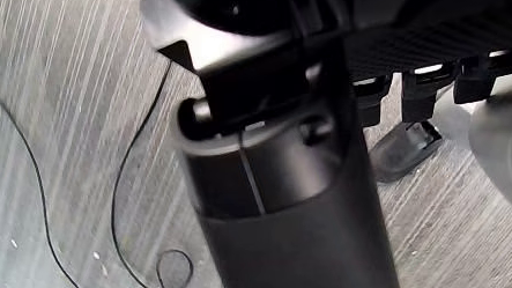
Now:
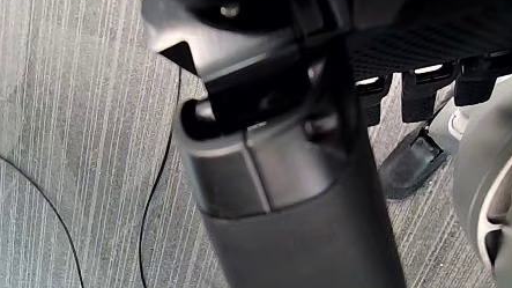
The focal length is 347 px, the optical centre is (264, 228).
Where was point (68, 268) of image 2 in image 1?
[33, 208]
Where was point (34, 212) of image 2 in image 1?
[2, 141]
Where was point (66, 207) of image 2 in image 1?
[38, 141]
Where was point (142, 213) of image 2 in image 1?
[121, 160]
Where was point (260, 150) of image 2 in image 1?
moved
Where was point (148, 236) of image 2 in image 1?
[124, 185]
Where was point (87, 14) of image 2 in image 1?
out of view
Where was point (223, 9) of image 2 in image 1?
on the gripper
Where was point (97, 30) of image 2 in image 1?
out of view
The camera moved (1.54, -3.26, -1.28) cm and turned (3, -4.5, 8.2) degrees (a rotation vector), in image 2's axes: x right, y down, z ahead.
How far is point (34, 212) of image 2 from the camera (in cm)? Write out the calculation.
Same point in image 1: (2, 141)
Lens distortion: small
Without the rotation = (2, 141) rotated by (-3, 4.5, -8.2) degrees = (37, 198)
Disparity in y = 198 − 212 = -14 px
Pixels from centre = 198 − 228 = -30 px
Depth = (focal length × move down − pixels from centre × move ahead) / disparity = (347 × (-3.26) − (-30) × (-1.28)) / (-14) = (-1131.22 − 38.4) / (-14) = -1169.62 / (-14) = 83.5 cm
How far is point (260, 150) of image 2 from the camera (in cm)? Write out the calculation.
Same point in image 1: it moved, so can't triangulate
Depth by eye ≈ 4.6 cm
